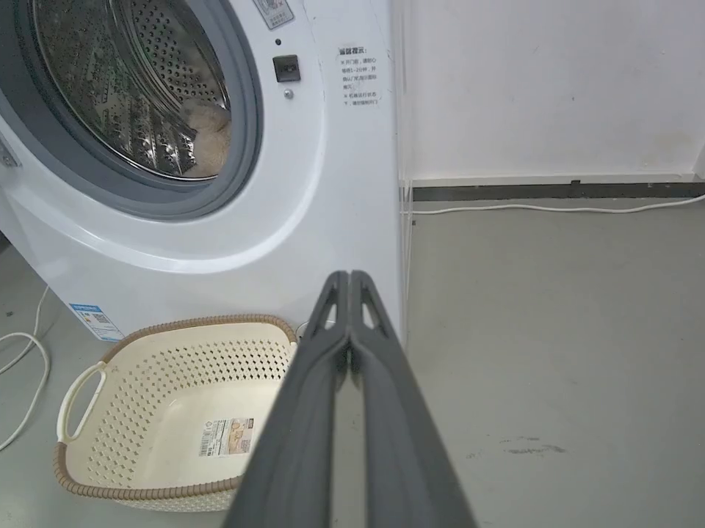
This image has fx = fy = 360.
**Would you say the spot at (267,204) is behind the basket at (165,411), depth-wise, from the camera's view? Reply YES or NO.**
NO

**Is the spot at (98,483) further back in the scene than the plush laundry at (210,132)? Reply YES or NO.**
NO

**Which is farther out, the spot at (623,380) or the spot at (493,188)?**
The spot at (493,188)

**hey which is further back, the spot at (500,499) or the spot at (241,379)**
The spot at (241,379)

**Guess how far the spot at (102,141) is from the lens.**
49.4cm

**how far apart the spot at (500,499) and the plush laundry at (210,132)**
67.1cm

